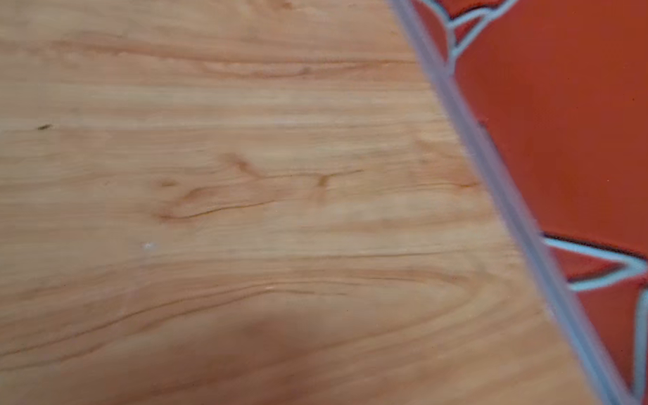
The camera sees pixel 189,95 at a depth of 22.9 cm.
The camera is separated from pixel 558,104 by 31.5 cm.
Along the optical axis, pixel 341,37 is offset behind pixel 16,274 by 15.2 cm.
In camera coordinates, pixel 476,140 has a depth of 35.9 cm.
